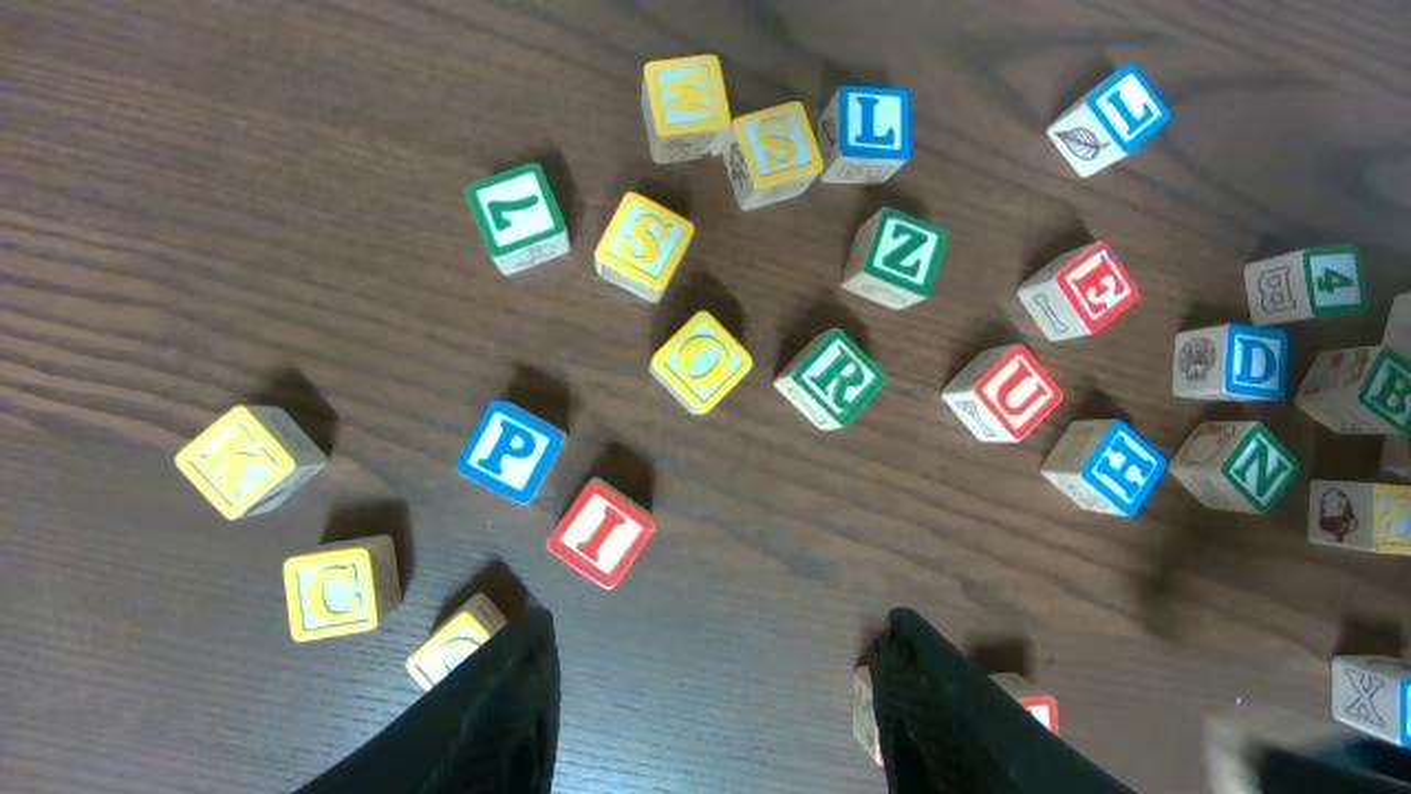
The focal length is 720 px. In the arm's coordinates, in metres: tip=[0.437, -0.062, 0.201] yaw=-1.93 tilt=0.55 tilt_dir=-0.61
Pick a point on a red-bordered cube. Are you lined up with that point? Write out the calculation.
Red-bordered cube: pixel (605, 530)
Where the gripper would land: (634, 523)
Gap right in the picture ≈ -0.011 m
Gap up in the picture ≈ -0.003 m
Picture right, in the arm's axes = (cos(yaw), sin(yaw)) = (cos(-1.93), sin(-1.93)) = (-0.352, -0.936)
Picture up, in the arm's axes = (-sin(yaw), cos(yaw)) = (0.936, -0.352)
Move = gap right × picture right + gap up × picture up = -0.011 × (-0.352, -0.936) + (-0.003) × (0.936, -0.352) = (0.001, 0.011) m
Target = tip + move = (0.437, -0.062) + (0.001, 0.011) = (0.438, -0.051) m
Length of the move = √(0.001² + 0.011²) = 0.011 m
Lined up (within 0.02 m)? 0.011 < 0.02, so yes
